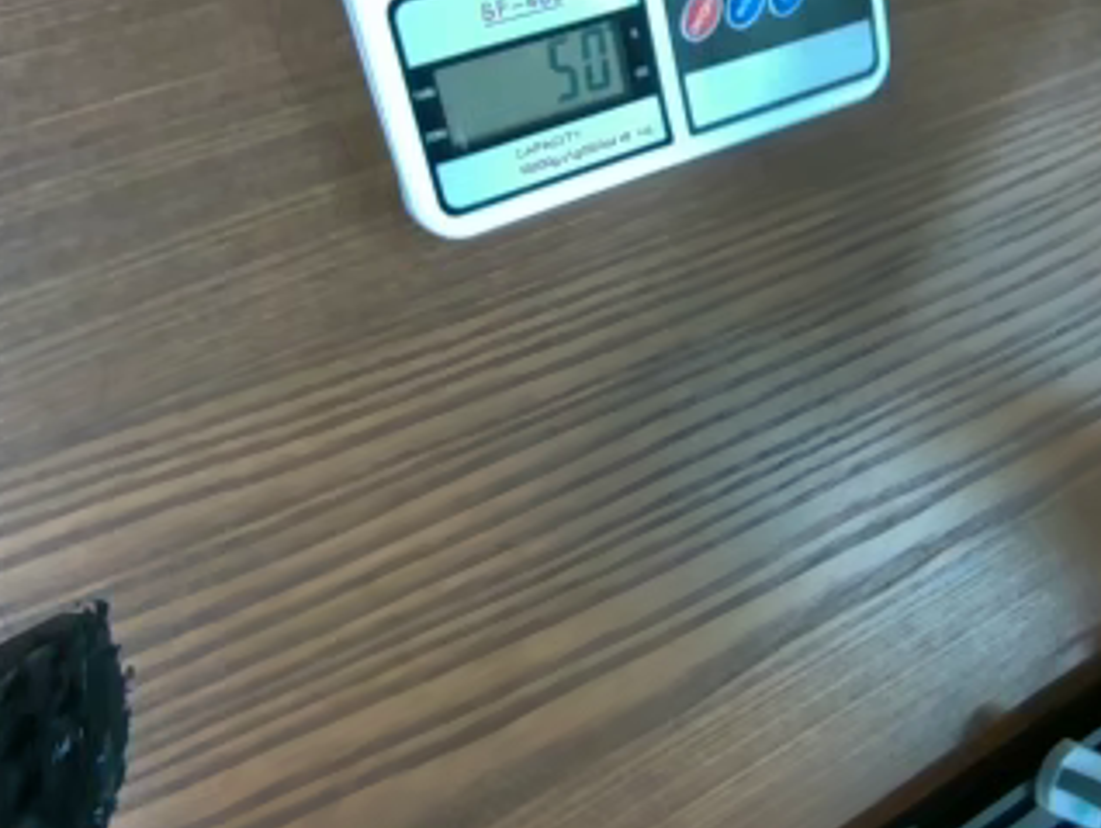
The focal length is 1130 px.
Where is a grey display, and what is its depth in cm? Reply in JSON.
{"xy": [534, 81], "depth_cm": 28.5}
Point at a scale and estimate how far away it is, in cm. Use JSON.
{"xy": [618, 22], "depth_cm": 29.1}
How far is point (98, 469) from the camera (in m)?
0.266
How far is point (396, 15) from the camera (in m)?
0.263
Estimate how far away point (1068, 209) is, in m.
0.399
